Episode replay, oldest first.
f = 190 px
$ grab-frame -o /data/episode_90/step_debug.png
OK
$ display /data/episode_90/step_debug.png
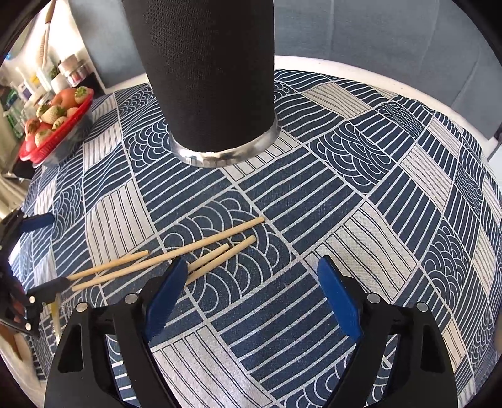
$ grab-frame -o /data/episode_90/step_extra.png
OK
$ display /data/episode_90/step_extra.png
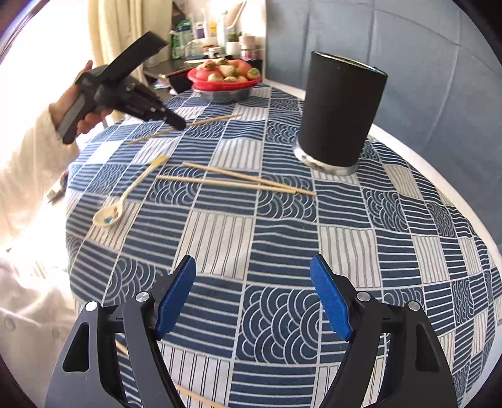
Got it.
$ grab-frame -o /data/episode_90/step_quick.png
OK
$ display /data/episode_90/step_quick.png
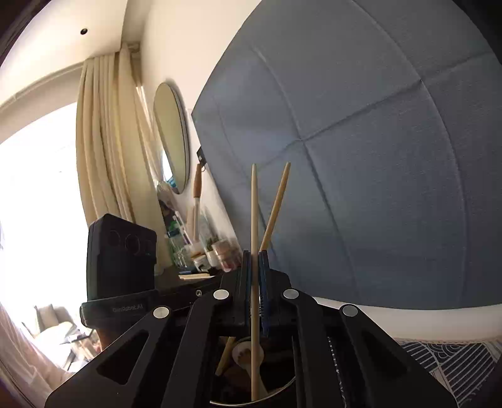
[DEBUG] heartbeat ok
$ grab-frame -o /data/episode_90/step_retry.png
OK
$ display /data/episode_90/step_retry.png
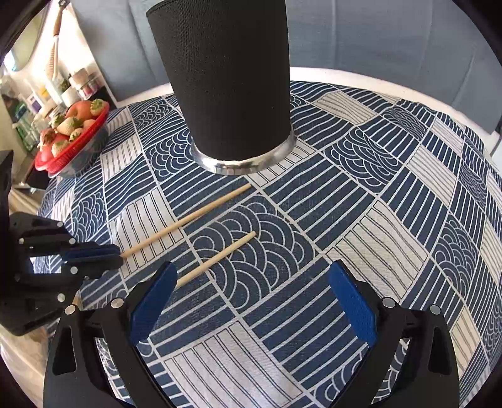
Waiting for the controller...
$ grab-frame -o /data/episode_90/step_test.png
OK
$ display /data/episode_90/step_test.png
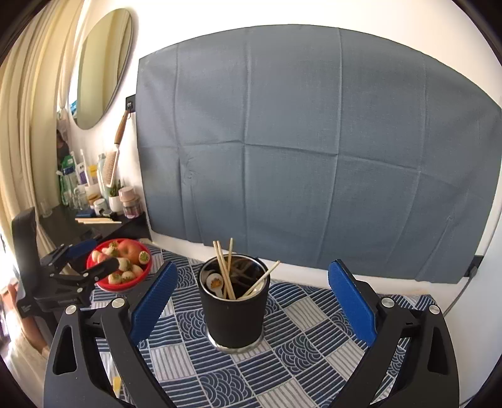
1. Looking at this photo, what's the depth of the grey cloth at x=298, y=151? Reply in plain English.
Estimated at 389 mm.
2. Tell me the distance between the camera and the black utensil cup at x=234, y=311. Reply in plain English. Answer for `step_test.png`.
229 mm, roughly.
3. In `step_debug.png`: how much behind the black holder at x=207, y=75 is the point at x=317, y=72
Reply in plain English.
About 159 mm.
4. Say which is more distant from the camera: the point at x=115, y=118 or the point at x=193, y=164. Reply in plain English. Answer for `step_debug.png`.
The point at x=115, y=118 is the more distant one.
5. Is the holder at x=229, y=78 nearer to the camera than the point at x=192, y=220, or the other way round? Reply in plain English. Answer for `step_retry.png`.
The holder at x=229, y=78 is closest.
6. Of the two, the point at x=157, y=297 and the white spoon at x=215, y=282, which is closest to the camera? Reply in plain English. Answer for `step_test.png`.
It looks like the point at x=157, y=297 is nearer.
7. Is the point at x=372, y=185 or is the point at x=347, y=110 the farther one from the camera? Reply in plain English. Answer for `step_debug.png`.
The point at x=347, y=110 is the more distant one.
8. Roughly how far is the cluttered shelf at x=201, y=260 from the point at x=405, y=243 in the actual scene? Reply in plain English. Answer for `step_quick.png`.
About 681 mm.
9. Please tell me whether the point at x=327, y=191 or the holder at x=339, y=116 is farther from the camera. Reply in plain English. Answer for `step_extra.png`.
The point at x=327, y=191 is more distant.
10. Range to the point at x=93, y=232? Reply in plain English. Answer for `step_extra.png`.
I'd estimate 196 mm.
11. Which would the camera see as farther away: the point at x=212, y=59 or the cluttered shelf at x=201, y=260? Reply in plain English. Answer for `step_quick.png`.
The cluttered shelf at x=201, y=260 is the farther one.
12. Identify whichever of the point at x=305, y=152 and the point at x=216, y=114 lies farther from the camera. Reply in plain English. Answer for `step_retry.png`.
It's the point at x=305, y=152.
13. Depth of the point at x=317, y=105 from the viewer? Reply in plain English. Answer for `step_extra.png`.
That's 210 mm.
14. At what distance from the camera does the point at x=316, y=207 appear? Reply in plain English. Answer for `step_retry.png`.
The point at x=316, y=207 sits about 150 mm away.
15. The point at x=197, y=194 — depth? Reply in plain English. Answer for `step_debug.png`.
The camera is 151 mm from the point at x=197, y=194.
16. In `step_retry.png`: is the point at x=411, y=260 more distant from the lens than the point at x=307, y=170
no
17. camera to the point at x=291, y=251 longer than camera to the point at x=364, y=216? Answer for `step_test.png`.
yes
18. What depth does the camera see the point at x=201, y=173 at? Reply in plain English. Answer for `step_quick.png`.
621 mm.
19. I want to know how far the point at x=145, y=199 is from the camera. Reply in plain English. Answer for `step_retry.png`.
I'd estimate 179 mm.
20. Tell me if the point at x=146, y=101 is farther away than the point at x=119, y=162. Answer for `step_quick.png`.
yes
